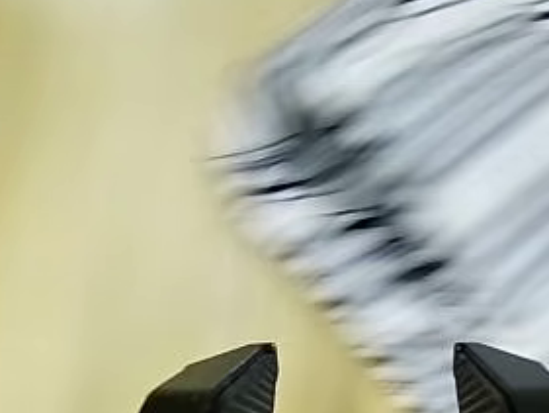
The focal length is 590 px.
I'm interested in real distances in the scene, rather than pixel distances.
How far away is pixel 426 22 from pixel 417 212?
52mm

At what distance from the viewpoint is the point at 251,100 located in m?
0.178

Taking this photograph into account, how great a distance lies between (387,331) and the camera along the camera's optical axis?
0.156 m

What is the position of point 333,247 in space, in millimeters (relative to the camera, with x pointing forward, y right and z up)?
(164, 16, -11)

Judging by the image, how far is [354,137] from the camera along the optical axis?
16.8 cm

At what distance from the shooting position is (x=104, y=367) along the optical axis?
0.575ft

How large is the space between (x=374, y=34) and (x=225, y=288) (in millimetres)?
81

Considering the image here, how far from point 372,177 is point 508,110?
41mm

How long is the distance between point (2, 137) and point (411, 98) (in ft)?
0.387

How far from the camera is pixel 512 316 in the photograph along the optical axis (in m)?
0.149

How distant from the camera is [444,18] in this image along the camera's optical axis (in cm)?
16.9

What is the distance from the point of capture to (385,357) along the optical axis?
155 millimetres

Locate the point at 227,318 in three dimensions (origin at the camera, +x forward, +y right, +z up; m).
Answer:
(0.168, -0.013, -0.031)

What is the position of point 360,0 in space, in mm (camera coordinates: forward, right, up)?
(175, 25, 56)

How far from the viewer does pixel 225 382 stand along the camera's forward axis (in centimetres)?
7.6

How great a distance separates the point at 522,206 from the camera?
15.4cm

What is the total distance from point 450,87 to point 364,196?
3.8 cm

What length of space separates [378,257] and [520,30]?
7.2 cm
